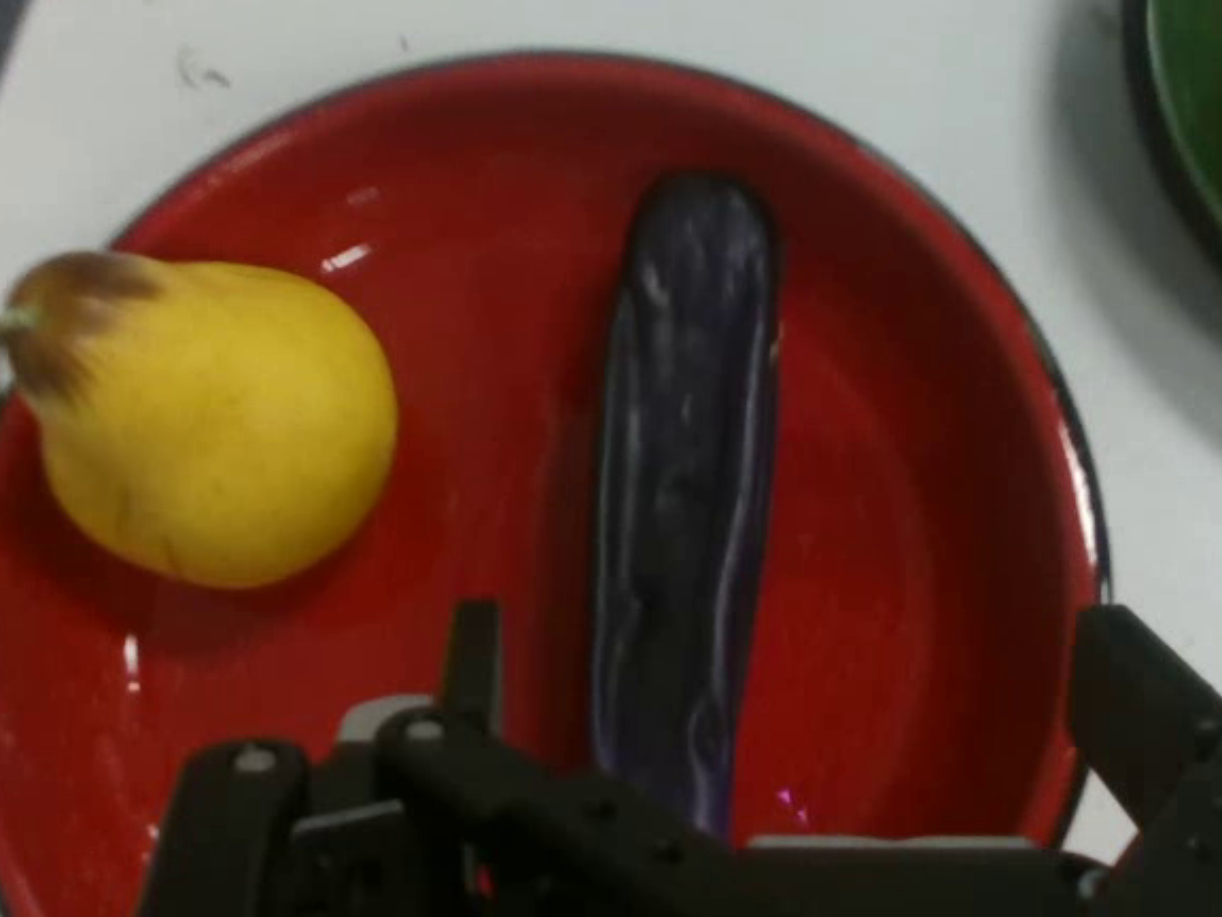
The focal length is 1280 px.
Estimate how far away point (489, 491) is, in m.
0.30
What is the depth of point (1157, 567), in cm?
27.7
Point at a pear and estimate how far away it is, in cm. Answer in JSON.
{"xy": [211, 398], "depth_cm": 24.4}
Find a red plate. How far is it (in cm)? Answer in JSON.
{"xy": [461, 196], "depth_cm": 31.9}
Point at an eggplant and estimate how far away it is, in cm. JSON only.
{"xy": [690, 374], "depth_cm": 26.4}
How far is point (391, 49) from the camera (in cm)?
35.1
